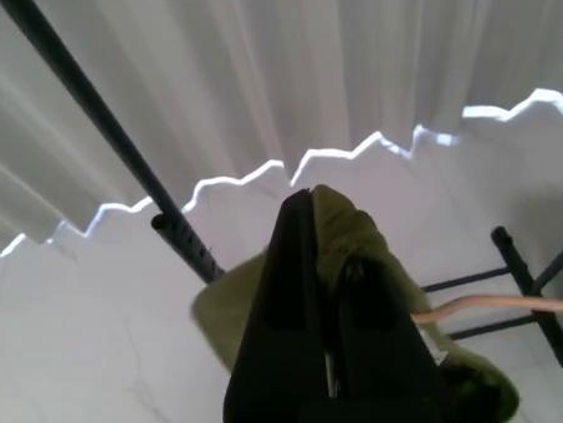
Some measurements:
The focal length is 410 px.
Okay, how far behind point (270, 113) does point (174, 185) sit? Tell me briefly.
Answer: Point (174, 185) is farther from the camera than point (270, 113) by 0.21m.
Okay, how far behind point (498, 14) does point (128, 248) sit? Tell me briefly.
Answer: Point (128, 248) is farther from the camera than point (498, 14) by 0.34m.
Find the depth of point (553, 176). Tell me briefly.
Answer: From the lens, point (553, 176) is about 1.27m away.
What's the distance to point (436, 148) from the camera position? Tell me briefly.
Answer: Point (436, 148) has a depth from the camera of 1.41m.
the depth at point (19, 276)? Tell me briefly.
Answer: Measured from the camera, point (19, 276) is 1.45m away.
